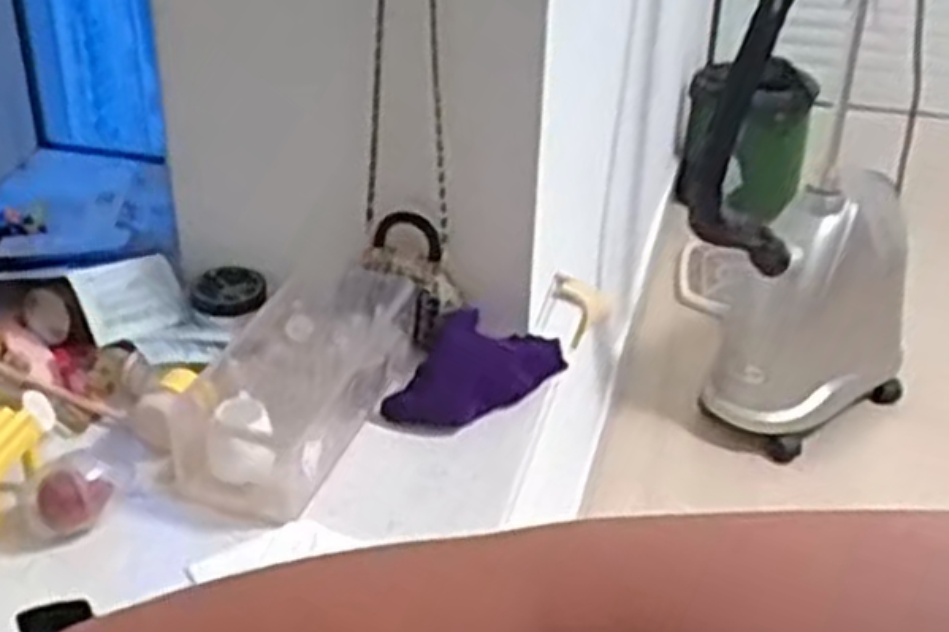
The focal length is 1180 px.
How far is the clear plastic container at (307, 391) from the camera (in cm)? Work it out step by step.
Opposite edges: (382, 272), (201, 504)
True size ≈ 21.9 cm
Size in the image = √((382 − 201)² + (504 − 272)²) = 294 px
Distance from the camera = focal length × true size ÷ size in the image = 1180 × 21.9 ÷ 294 = 87.9 cm
